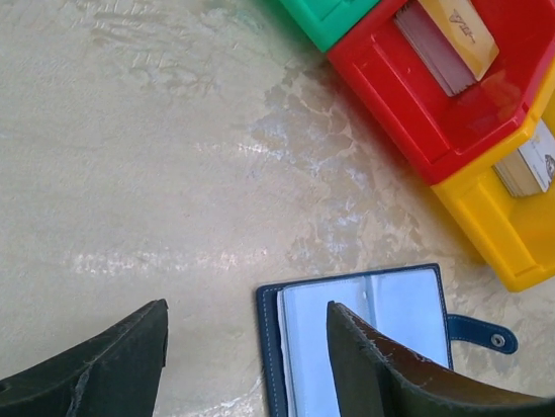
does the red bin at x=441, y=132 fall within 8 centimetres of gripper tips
nope
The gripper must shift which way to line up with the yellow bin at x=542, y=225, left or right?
right
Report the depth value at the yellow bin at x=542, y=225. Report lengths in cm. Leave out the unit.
33.6
